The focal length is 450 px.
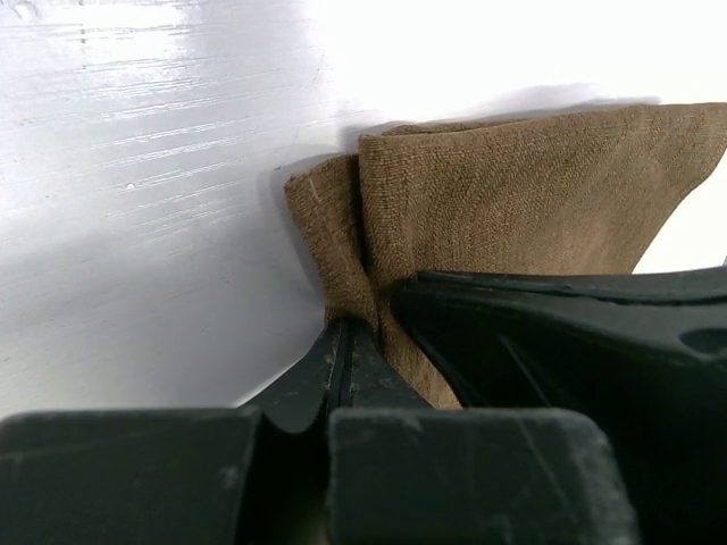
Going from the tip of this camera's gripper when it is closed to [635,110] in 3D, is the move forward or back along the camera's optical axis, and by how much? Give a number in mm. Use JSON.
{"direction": "forward", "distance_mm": 31}

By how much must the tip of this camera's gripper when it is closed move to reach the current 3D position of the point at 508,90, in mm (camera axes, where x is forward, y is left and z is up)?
(11, -57, 85)

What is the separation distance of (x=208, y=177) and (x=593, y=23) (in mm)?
169

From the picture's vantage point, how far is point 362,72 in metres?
0.120

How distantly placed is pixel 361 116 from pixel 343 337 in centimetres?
6.2

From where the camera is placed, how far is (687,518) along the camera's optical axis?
8.1 centimetres

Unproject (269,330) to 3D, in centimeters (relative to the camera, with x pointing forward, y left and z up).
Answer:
(13.3, 2.9, -1.6)

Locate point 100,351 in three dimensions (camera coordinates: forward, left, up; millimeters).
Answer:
(104, 63, -17)

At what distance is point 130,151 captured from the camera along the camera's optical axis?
3.63 inches

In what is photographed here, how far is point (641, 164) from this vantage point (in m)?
0.197

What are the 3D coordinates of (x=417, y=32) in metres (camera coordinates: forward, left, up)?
(0.126, -0.015, 0.071)

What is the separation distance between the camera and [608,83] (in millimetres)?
203

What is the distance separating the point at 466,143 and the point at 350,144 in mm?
35

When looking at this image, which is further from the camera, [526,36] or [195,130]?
[526,36]

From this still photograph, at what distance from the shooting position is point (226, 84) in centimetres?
9.9

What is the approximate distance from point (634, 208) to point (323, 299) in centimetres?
16.7

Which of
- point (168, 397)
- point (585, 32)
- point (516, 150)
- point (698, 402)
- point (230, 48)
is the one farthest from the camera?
point (585, 32)

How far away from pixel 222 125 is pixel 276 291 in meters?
0.048

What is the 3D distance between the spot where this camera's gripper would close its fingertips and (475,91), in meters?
0.090

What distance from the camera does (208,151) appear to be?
102 mm

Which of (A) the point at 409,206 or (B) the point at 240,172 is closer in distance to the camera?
(B) the point at 240,172

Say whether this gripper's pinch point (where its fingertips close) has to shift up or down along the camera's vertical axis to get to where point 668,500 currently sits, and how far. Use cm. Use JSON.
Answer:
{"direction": "down", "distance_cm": 2.5}

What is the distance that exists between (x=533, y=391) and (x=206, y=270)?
8.5 centimetres

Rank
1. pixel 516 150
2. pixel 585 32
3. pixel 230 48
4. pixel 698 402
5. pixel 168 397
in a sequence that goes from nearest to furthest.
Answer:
pixel 698 402 → pixel 230 48 → pixel 168 397 → pixel 516 150 → pixel 585 32

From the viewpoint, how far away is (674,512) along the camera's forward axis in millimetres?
83

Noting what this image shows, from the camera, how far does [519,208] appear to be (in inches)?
6.37

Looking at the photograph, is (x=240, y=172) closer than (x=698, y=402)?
No
